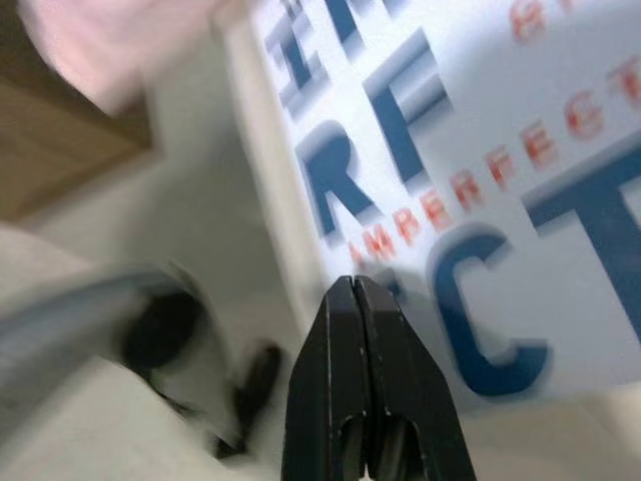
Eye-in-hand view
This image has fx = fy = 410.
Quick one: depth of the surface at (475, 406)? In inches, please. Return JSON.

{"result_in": 3.5}

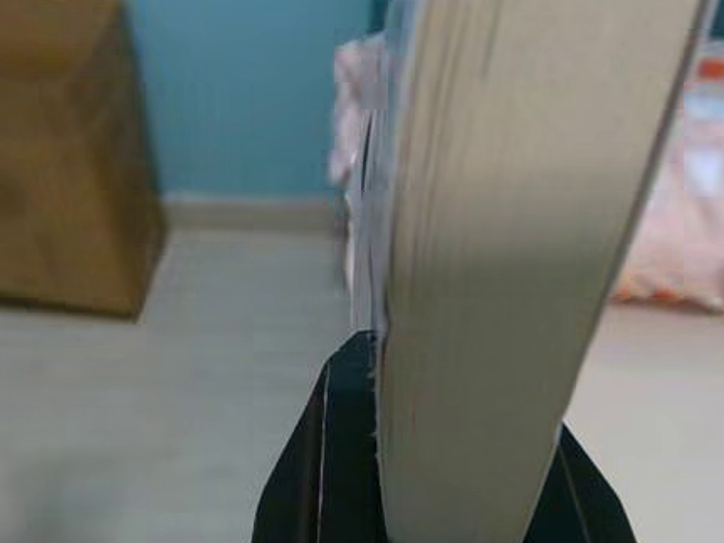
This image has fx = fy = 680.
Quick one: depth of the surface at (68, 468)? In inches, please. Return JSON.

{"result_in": 34.4}

